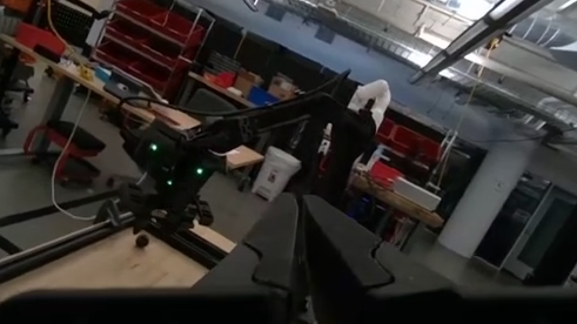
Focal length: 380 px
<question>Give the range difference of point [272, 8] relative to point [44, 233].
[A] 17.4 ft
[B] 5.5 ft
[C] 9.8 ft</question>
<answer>C</answer>
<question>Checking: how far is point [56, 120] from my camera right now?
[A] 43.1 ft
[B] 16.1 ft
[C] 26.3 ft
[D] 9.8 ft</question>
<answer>D</answer>
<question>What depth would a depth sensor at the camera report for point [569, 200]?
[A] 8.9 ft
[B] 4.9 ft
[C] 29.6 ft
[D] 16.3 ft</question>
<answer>D</answer>
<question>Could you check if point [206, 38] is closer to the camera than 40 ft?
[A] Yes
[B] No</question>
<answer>A</answer>
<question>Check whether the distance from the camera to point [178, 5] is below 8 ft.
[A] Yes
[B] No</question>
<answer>B</answer>
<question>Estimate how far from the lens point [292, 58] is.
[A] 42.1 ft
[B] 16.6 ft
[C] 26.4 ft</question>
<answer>B</answer>
